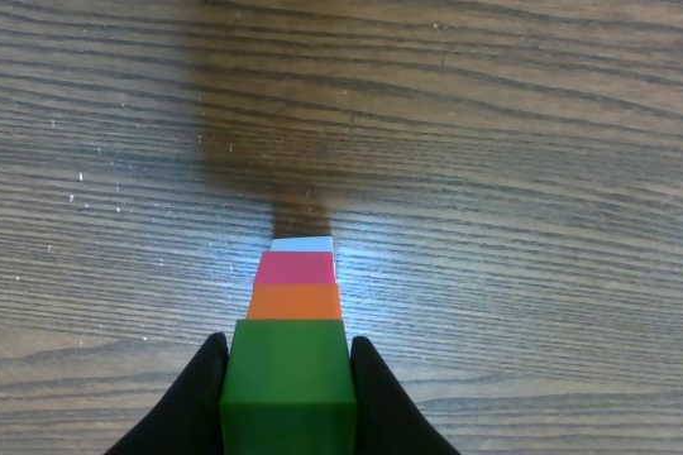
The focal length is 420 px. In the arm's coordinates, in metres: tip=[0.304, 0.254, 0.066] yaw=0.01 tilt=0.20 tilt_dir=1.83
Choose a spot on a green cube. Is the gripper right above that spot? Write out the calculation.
Green cube: pixel (286, 368)
Where the gripper would land: (295, 358)
Error right in the picture ≈ -0.001 m
Error up in the picture ≈ 0.008 m (as if seen from straight overhead; perspective puts the point's pixel below the landing spot)
Picture right, in the arm's axes = (cos(yaw), sin(yaw)) = (cos(0.01), sin(0.01)) = (1.000, 0.010)
Picture up, in the arm's axes = (-sin(yaw), cos(yaw)) = (-0.010, 1.000)
Move = error right × picture right + error up × picture up = -0.001 × (1.000, 0.010) + 0.008 × (-0.010, 1.000) = (-0.001, 0.008) m
New position = tip + move = (0.304, 0.254) + (-0.001, 0.008) = (0.303, 0.262) m
Distance to move = √((-0.001)² + 0.008²) = 0.008 m
Lined up (within 0.02 m)? 0.008 < 0.02, so yes
